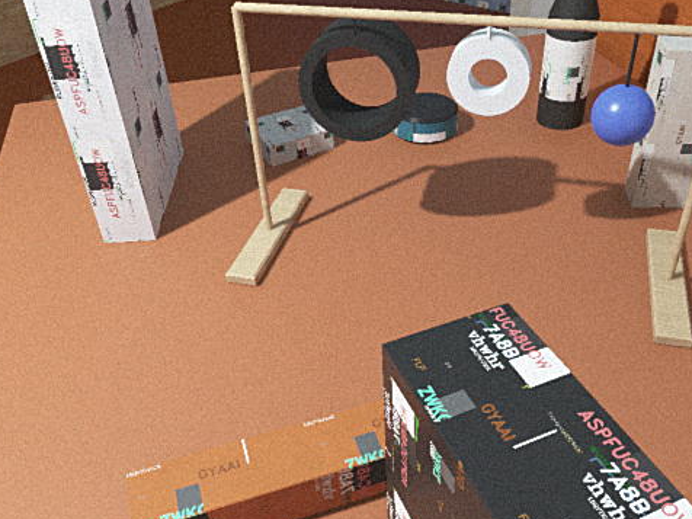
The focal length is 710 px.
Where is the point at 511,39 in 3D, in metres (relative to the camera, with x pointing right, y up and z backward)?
(0.131, 0.174, -0.561)

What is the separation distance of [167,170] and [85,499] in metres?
0.42

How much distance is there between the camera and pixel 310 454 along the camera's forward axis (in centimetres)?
47.6

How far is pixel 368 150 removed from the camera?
888 millimetres

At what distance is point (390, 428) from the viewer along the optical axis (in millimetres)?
323

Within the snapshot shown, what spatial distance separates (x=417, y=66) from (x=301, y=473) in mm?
367

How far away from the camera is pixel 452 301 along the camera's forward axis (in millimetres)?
651

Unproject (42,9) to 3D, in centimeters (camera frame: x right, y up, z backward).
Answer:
(-25.4, 21.0, -61.1)

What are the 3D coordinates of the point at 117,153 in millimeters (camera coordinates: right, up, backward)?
(-220, 102, -694)

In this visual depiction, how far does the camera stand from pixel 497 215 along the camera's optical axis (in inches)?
29.84

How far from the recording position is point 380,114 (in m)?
0.66

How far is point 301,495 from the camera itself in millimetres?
467

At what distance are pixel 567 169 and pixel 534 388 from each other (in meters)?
0.60

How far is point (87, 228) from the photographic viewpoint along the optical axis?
781mm

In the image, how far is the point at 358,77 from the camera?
1067mm
